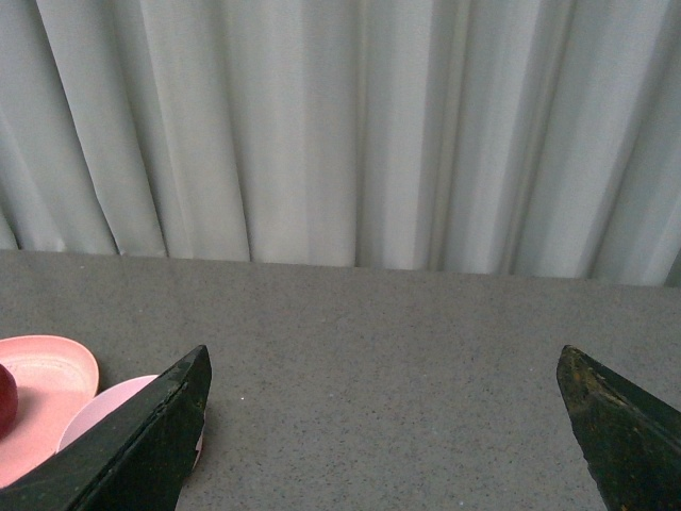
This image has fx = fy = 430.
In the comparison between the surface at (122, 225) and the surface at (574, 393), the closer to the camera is the surface at (574, 393).
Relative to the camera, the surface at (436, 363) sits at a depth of 50 cm.
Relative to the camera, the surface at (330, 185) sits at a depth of 62 cm.
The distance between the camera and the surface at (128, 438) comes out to 7 cm.
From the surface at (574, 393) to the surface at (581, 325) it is 54 cm.
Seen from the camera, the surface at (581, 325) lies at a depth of 56 cm.
